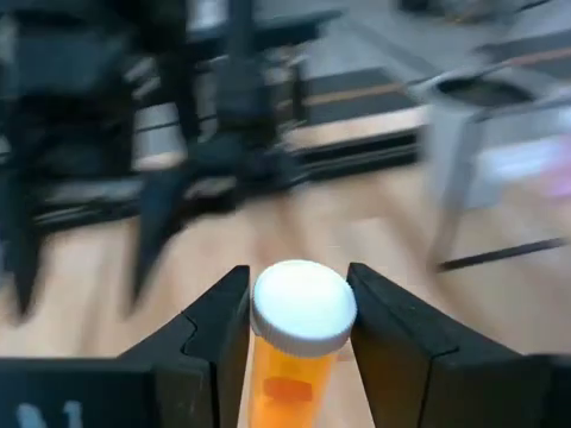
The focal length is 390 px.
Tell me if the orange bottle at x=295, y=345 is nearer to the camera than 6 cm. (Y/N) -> N
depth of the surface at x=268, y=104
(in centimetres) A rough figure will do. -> Approximately 48 cm.
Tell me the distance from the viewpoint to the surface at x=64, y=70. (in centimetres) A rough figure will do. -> I'd estimate 17 cm.
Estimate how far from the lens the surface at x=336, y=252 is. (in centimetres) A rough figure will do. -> Depth: 46 cm.
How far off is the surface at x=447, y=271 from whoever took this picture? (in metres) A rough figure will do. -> Roughly 0.43 m from the viewpoint.
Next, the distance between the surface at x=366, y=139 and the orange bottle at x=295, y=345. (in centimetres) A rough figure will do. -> ~59 cm
